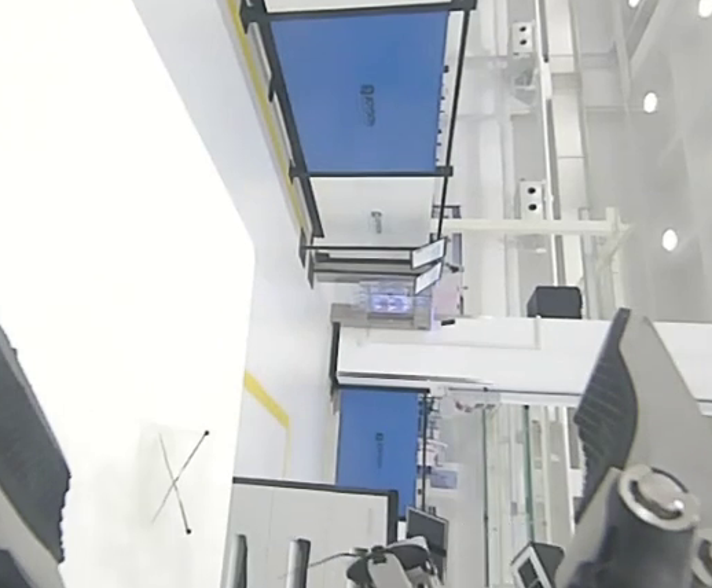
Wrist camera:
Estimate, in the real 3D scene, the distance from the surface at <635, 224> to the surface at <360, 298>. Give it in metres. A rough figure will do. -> roughly 2.0 m
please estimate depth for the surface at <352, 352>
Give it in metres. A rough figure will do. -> roughly 4.0 m
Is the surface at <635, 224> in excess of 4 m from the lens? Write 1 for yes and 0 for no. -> 1
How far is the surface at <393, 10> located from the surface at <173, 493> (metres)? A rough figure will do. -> roughly 2.3 m
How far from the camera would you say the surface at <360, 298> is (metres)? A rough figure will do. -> roughly 4.4 m
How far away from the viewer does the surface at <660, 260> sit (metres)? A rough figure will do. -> roughly 4.4 m
